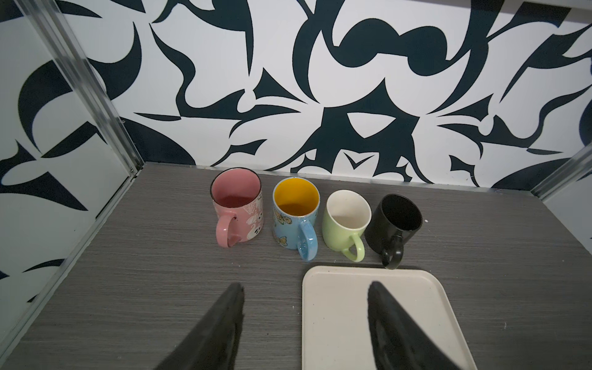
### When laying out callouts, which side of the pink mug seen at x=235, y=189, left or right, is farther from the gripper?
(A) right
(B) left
B

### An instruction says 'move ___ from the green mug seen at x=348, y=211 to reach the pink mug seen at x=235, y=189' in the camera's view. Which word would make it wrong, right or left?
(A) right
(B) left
A

